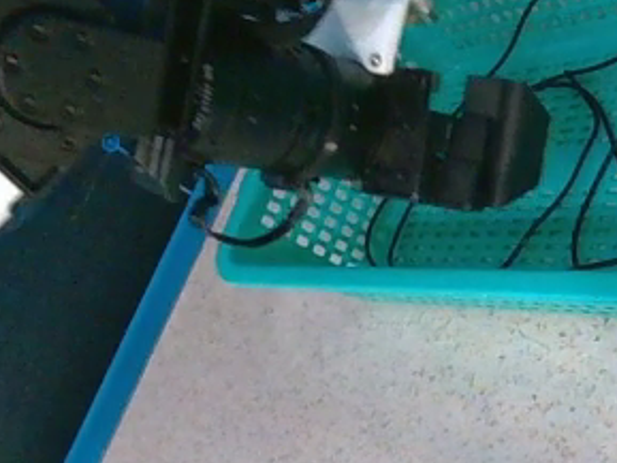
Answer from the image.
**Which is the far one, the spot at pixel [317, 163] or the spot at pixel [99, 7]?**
spot at pixel [317, 163]

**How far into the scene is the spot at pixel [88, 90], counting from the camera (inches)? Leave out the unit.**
11.6

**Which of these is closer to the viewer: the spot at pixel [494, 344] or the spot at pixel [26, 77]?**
spot at pixel [26, 77]

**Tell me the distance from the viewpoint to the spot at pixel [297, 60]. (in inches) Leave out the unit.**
14.2

